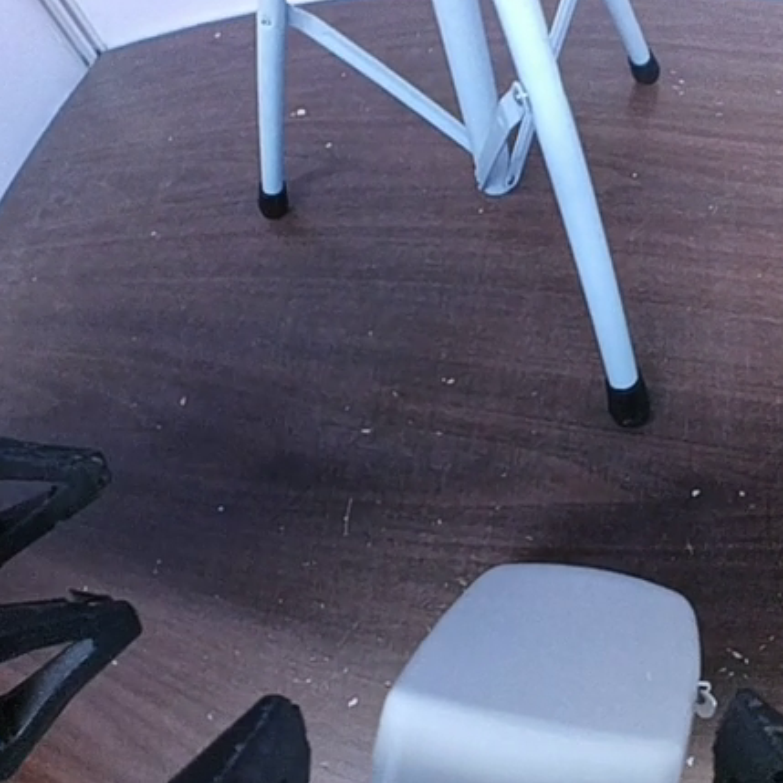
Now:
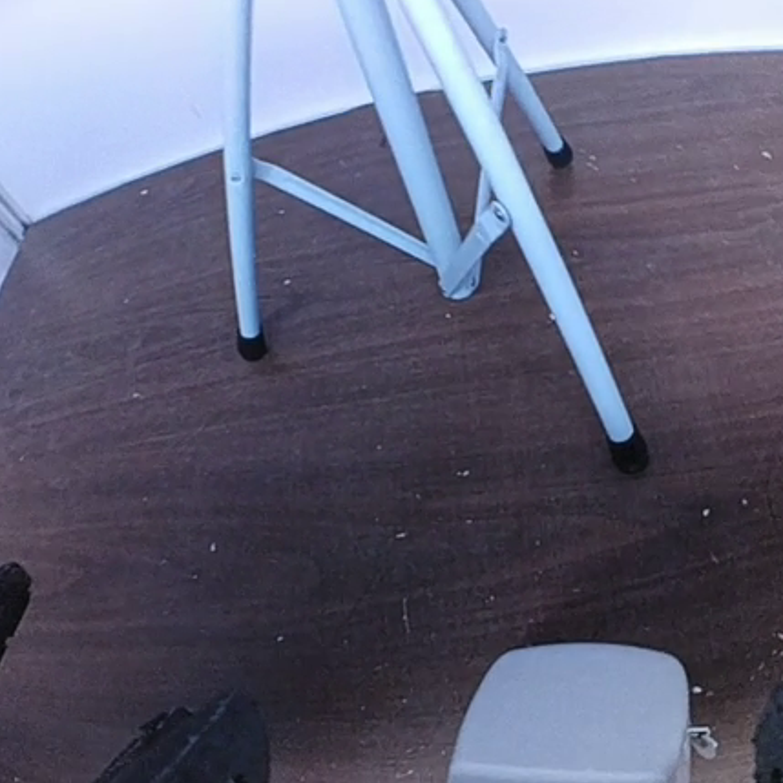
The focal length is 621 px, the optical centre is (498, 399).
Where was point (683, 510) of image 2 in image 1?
[671, 483]
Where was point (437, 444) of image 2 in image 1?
[429, 343]
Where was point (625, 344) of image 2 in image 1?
[660, 283]
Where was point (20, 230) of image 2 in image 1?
[93, 56]
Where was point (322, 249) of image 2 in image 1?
[372, 118]
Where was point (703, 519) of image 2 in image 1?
[690, 499]
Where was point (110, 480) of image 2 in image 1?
[108, 314]
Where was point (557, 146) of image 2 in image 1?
[643, 60]
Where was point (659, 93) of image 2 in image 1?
[772, 34]
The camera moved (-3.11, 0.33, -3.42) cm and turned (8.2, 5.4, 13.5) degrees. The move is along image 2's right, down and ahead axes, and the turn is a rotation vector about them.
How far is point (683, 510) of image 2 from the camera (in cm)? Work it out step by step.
In image 1: (671, 483)
Lens distortion: too large to triangulate
Depth by eye: about 30.7 cm
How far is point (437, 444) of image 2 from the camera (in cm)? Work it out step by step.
In image 1: (429, 343)
Lens distortion: small
Corrected for the turn = (429, 343) rotated by (-8.2, -5.4, -13.5) degrees = (369, 456)
Parallax in x = 369 - 437 = -68 px
Pixels from centre = 369 - 498 = -129 px
Depth = (focal length * move right - pixels from centre * move ahead) / parallax = (621 * (-3.11) - (-129) * (-3.42)) / (-68) = (-1931.31 - 441.18) / (-68) = -2372.49 / (-68) = 34.9 cm
